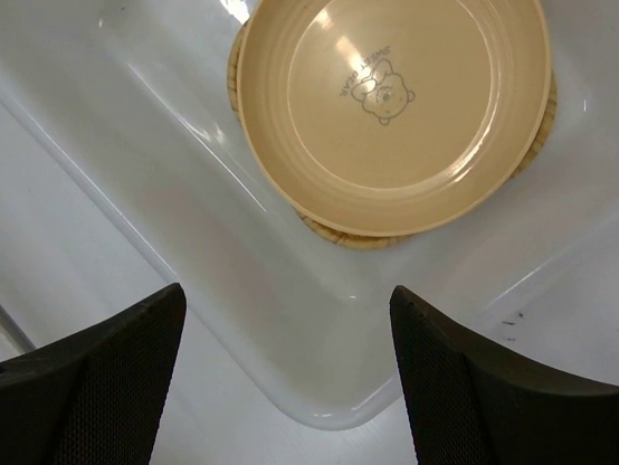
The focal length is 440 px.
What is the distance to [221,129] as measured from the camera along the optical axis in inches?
14.38

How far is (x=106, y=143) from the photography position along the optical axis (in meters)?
0.288

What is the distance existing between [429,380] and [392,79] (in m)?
0.247

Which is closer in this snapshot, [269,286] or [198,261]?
[198,261]

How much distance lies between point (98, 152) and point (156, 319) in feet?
0.643

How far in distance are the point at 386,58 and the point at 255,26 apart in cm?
9.2

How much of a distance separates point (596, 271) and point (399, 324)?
279mm

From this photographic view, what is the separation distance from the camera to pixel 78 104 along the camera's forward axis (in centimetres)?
29.2

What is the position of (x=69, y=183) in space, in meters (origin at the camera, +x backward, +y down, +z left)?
(-0.406, -0.046, 0.225)

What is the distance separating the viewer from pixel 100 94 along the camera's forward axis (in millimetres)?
321

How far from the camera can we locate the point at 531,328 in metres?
0.353

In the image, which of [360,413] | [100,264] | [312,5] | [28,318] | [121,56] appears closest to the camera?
[360,413]

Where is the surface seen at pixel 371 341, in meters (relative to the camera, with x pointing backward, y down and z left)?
(-0.296, 0.073, -0.042)

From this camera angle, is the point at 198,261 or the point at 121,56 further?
the point at 121,56

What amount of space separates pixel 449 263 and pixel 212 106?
225mm

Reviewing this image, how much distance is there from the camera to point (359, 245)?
332mm

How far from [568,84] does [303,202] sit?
20.1 cm

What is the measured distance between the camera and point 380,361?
26.2 centimetres

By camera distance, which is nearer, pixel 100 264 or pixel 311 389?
pixel 311 389

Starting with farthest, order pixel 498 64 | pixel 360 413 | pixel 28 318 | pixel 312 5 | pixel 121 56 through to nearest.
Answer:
pixel 28 318, pixel 121 56, pixel 312 5, pixel 498 64, pixel 360 413

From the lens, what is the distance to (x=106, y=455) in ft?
0.294

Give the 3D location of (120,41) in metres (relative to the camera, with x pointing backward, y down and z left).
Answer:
(-0.367, -0.161, 0.160)

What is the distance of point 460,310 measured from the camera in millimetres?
241
